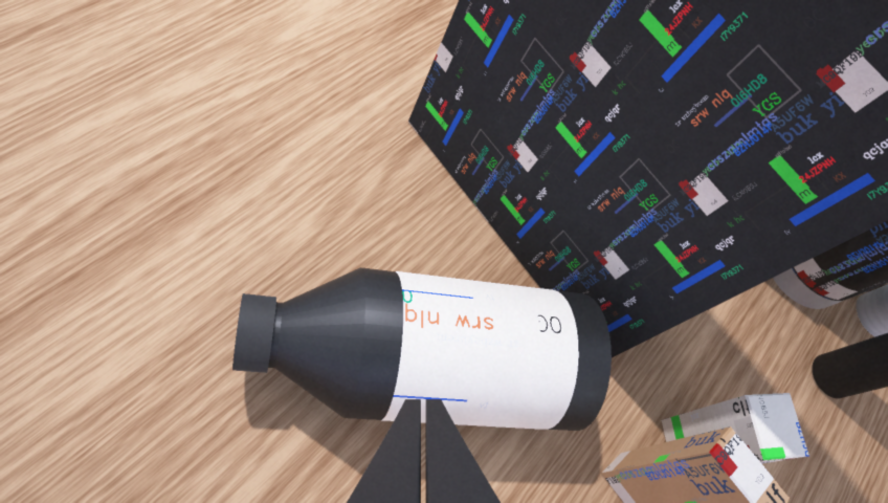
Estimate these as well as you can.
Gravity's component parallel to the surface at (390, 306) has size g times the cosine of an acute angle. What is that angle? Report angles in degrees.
79
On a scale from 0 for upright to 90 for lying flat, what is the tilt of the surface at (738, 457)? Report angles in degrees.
90
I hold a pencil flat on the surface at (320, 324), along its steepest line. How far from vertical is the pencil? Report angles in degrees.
59
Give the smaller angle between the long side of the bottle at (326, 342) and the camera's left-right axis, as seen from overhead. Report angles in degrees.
0
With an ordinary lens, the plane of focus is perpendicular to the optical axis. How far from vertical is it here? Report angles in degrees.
60
